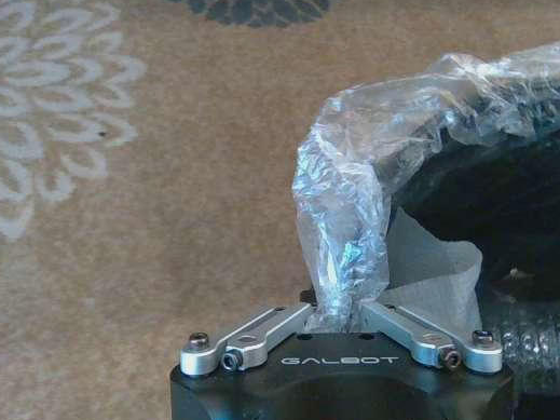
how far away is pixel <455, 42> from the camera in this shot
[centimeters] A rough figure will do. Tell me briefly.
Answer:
The depth of pixel <455, 42> is 68 cm.
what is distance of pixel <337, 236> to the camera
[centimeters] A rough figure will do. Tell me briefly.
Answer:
From the viewpoint of this photo, pixel <337, 236> is 17 cm away.
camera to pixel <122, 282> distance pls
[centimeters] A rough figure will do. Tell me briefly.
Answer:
Pixel <122, 282> lies at roughly 44 cm from the camera.
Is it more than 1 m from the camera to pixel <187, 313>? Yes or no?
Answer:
No
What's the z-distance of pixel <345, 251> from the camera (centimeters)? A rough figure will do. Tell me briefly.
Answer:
The estimated depth of pixel <345, 251> from the camera is 17 cm.
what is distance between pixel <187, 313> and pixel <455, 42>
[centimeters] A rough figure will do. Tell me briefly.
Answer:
The distance separating pixel <187, 313> and pixel <455, 42> is roughly 60 cm.
